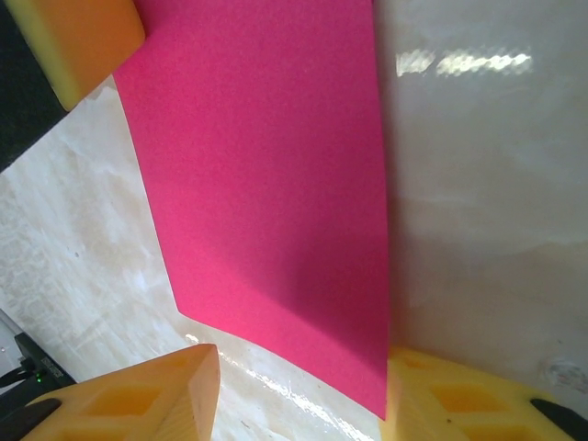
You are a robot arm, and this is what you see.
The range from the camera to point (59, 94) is 0.068 meters.
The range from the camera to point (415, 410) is 0.062 meters.
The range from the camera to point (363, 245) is 0.084 meters.
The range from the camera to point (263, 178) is 0.094 meters.
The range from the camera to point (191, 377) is 0.073 meters.
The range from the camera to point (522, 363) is 0.073 meters.
